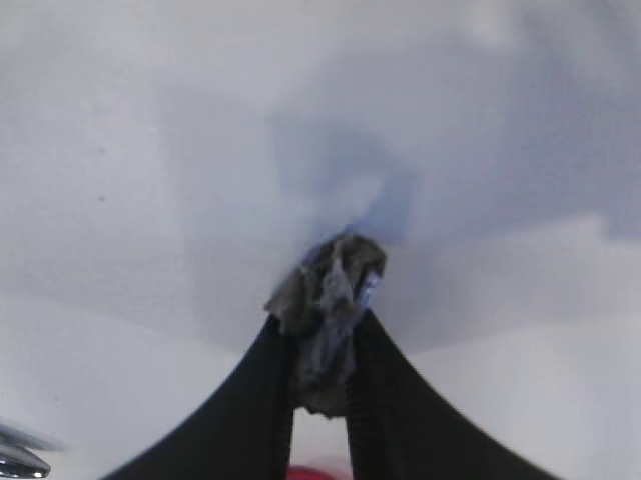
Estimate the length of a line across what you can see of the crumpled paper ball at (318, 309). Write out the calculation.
Real span ≈ 3.5 cm
Opposite edges: (294, 398), (340, 233)
Span in pixels = √((340 - 294)² + (398 - 233)²) = 171 px
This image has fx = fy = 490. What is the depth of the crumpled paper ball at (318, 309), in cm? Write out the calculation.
Distance from the camera = focal length × real span / span in pixels = 490 × 3.5 / 171 = 10.0 cm
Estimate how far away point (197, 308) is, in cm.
11.7
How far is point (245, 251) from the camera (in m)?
0.107
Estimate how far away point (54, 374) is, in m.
0.133
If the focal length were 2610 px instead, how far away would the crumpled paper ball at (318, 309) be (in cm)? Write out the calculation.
Distance from the camera = focal length × real span / span in pixels = 2610 × 3.5 / 171 = 53.4 cm
